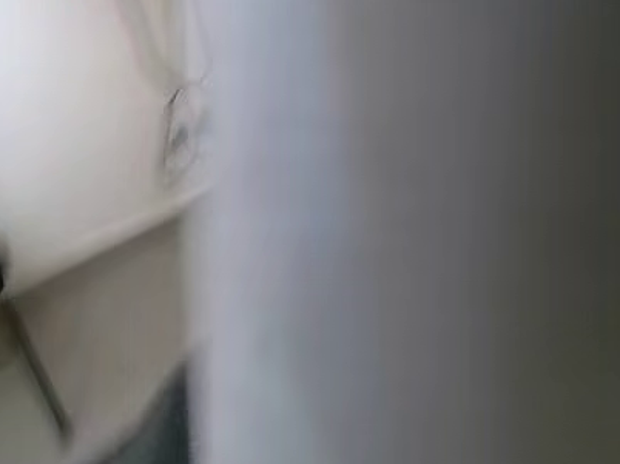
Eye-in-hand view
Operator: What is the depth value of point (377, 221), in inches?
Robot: 2.8
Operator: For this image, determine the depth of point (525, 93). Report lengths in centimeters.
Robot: 6.7
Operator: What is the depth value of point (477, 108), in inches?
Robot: 2.7
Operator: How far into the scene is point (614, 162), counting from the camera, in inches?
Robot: 2.5
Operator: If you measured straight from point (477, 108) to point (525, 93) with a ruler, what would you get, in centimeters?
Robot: 0.5
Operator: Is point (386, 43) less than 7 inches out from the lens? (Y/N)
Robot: Y.
